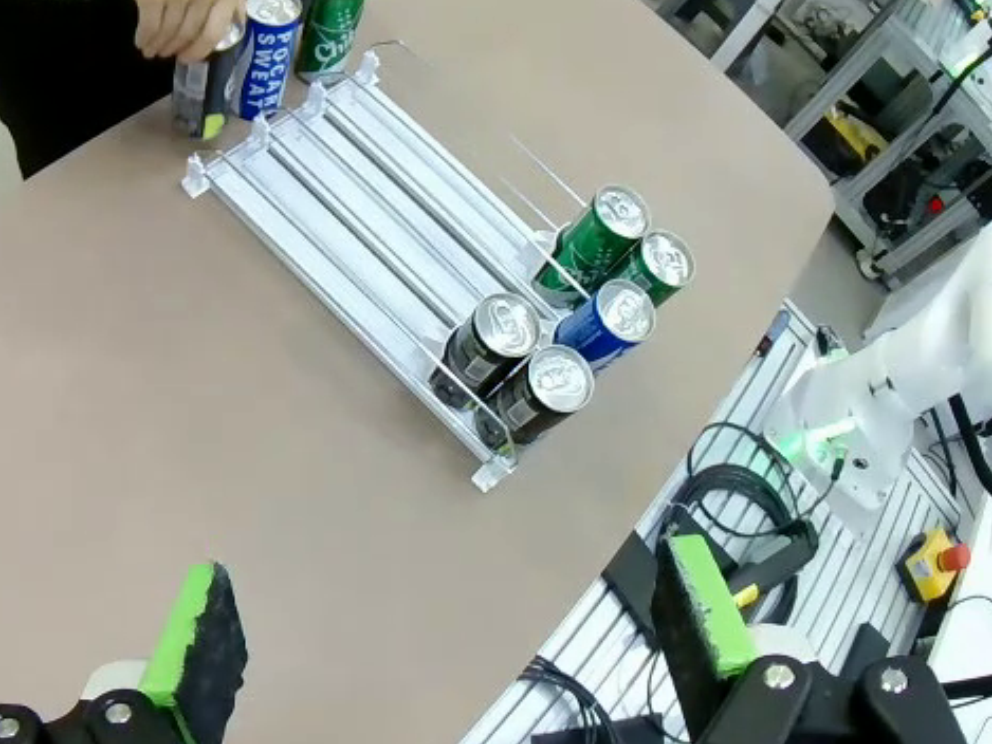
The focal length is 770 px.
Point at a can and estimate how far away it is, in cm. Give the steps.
Pixel: (502, 332)
Endpoints: (459, 325), (507, 373)
Size in pixels = sqrt((507 - 459)^2 + (373 - 325)^2) = 68 px
Actual size ≈ 4.9 cm
Distance from the camera = focal length * actual size / size in pixels = 770 * 4.9 / 68 = 55.5 cm
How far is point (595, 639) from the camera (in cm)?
74.3
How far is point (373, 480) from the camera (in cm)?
60.2
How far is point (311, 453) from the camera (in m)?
0.598
